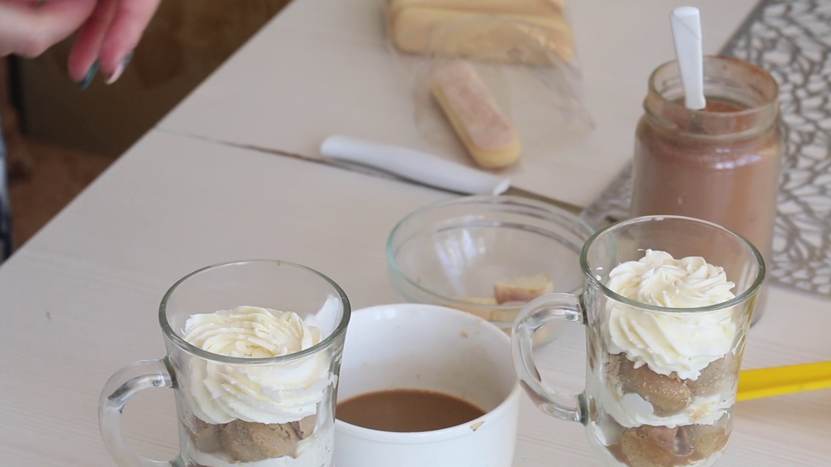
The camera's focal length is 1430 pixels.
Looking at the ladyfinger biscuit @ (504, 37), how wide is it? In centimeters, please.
2.9cm
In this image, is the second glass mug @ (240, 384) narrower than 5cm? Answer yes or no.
no
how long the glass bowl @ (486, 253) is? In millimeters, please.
102mm
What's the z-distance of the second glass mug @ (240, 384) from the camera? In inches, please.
20.4in
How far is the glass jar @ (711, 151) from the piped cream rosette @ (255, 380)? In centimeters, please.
25.9cm
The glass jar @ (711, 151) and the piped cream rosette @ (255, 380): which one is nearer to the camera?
the piped cream rosette
